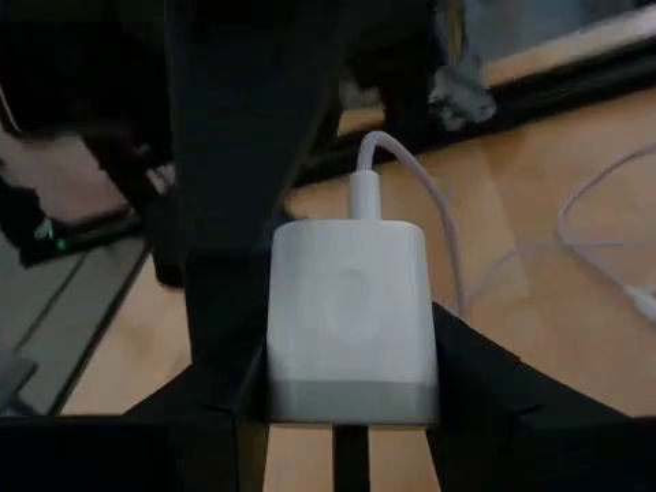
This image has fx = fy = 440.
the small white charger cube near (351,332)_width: 3.0 centimetres
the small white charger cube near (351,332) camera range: 7.9 centimetres
